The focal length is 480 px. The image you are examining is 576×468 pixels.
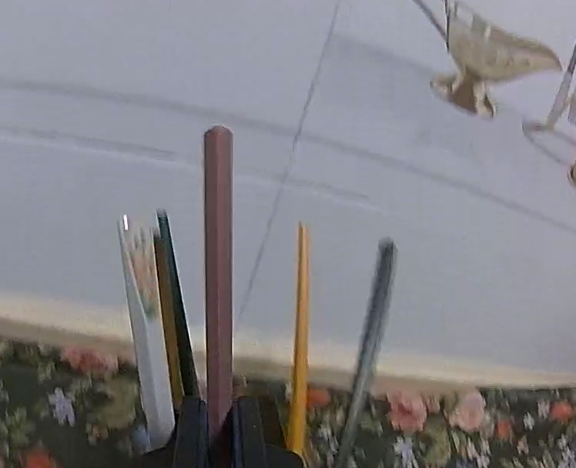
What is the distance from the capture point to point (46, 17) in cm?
21.7

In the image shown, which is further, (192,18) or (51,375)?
(51,375)

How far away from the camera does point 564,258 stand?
366 millimetres

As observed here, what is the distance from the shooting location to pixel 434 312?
1.196ft

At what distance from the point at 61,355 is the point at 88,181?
13.0 cm

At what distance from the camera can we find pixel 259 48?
25.1 centimetres

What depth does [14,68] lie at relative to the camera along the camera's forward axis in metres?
0.23

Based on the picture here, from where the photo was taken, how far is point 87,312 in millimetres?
308

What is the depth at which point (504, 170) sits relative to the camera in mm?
314

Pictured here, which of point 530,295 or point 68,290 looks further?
point 530,295

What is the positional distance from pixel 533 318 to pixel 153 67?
0.37 meters

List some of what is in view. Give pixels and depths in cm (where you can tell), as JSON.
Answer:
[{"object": "white flat-handled utensil", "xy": [142, 320], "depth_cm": 10.4}, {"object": "blurred grey-blue chopstick", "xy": [369, 351]}, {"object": "dark green chopstick", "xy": [176, 305]}]

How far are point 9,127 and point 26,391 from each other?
0.586 ft

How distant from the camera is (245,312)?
13.11 inches

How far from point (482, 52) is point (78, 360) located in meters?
0.34

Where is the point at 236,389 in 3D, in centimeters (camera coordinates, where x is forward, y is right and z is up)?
(33.2, -3.6, -11.3)

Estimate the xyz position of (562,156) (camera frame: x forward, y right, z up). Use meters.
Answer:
(0.317, 0.212, 0.064)

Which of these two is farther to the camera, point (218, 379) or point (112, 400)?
point (112, 400)
